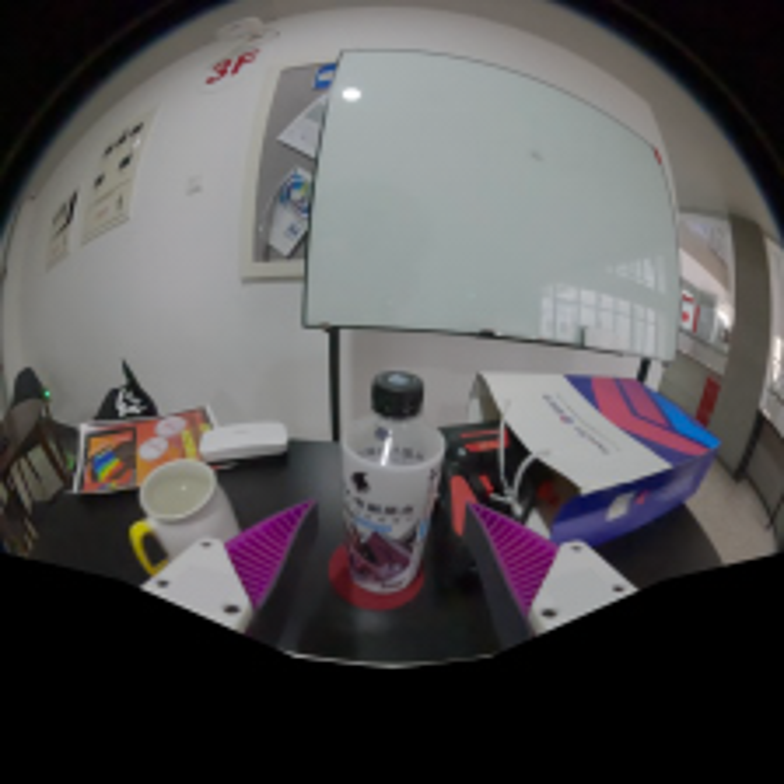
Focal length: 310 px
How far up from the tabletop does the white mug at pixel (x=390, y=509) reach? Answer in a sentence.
The white mug at pixel (x=390, y=509) stands 156 millimetres high.
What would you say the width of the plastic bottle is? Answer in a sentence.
The plastic bottle measures 55 millimetres across.
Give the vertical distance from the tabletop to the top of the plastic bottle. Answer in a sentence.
Measured up from the tabletop, the highest point of the plastic bottle is at 194 millimetres.
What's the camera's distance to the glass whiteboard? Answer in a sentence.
The depth at the glass whiteboard is 577 millimetres.
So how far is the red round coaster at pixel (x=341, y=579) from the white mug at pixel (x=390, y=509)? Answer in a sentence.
The straight-line distance between the red round coaster at pixel (x=341, y=579) and the white mug at pixel (x=390, y=509) is 125 millimetres.
